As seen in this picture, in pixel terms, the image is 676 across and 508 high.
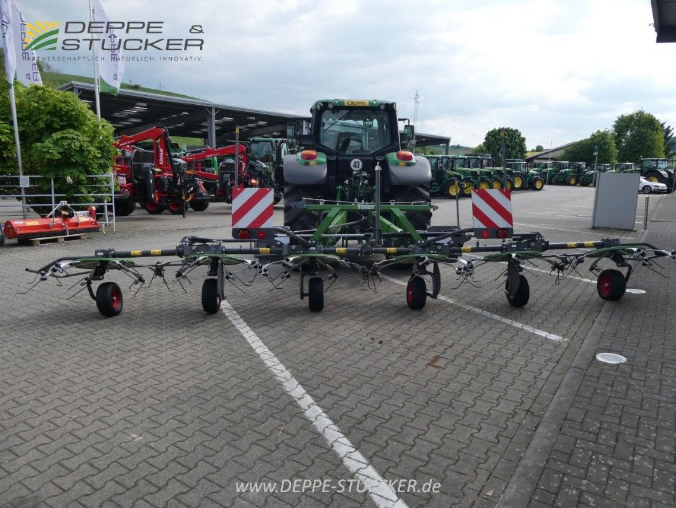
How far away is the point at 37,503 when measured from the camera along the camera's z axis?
8.84ft

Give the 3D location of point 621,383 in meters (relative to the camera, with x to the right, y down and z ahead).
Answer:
(2.22, 1.01, 4.08)

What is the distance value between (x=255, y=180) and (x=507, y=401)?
15.4 metres

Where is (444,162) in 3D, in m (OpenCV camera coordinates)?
(5.73, -4.94, 28.03)

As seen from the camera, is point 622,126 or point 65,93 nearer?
point 65,93

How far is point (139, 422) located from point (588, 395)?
323 cm

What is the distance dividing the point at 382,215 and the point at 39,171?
909 cm

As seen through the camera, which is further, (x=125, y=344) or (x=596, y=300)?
(x=596, y=300)

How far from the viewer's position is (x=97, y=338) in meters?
5.20

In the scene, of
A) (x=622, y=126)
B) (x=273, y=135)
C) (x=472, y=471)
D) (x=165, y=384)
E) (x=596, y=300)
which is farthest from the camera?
(x=622, y=126)

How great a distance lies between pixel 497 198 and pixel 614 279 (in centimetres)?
175

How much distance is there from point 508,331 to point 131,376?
367 centimetres

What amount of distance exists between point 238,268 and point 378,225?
10.7 feet

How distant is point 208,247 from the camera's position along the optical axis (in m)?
5.94

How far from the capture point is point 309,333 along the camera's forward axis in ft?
17.6

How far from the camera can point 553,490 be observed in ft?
9.08

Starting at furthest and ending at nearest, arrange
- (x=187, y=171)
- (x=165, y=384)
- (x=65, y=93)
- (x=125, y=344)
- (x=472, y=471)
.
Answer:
(x=187, y=171) > (x=65, y=93) > (x=125, y=344) > (x=165, y=384) > (x=472, y=471)

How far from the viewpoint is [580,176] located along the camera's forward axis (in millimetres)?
43031

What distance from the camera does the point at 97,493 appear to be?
2770mm

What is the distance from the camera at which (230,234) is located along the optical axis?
1289 cm

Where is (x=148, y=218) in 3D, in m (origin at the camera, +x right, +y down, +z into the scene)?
(-6.01, -1.13, 16.44)

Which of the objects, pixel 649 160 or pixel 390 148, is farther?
pixel 649 160

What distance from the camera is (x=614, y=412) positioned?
3.61m
